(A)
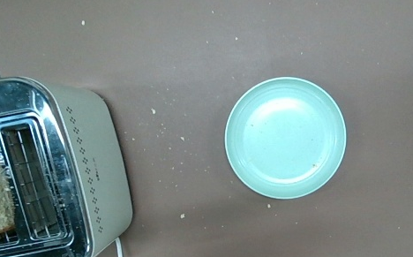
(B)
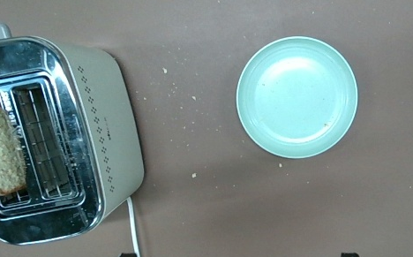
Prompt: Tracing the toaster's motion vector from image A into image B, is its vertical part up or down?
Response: up

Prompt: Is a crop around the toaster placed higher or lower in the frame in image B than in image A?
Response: higher

